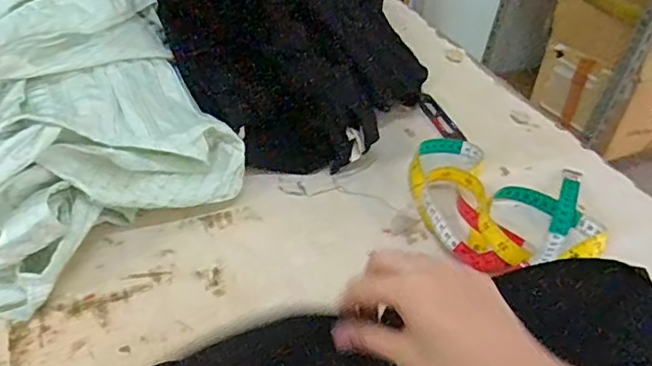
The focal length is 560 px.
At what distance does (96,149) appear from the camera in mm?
444

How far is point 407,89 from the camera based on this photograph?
27.44 inches

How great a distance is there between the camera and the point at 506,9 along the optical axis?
5.845 feet

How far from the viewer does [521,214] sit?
0.571 meters

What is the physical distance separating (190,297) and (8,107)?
20.0 cm

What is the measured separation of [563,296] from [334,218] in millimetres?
215

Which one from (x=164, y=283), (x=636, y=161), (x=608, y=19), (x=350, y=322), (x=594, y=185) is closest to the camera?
(x=350, y=322)

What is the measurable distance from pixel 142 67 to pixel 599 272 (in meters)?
0.425

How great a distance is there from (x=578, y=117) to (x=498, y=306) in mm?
1527

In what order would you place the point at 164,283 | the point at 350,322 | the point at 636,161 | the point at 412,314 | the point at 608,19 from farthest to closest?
the point at 636,161 → the point at 608,19 → the point at 164,283 → the point at 350,322 → the point at 412,314

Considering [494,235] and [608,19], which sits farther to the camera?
[608,19]

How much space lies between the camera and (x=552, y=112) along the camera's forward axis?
1.736 m

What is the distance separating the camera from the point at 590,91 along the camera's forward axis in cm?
159.5

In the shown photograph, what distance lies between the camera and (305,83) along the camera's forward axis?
598mm

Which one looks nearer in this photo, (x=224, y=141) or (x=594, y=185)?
(x=224, y=141)

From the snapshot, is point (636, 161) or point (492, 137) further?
point (636, 161)

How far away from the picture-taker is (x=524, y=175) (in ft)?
2.027

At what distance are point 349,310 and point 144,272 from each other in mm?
211

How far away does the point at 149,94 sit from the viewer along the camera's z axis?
1.659 feet

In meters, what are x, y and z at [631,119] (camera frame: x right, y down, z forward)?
(0.867, -0.180, 1.601)

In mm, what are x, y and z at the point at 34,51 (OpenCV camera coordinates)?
(-229, -103, 443)

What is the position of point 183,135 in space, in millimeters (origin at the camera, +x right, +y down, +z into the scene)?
(-123, -41, 487)

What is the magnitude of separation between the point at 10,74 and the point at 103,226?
15.0 cm
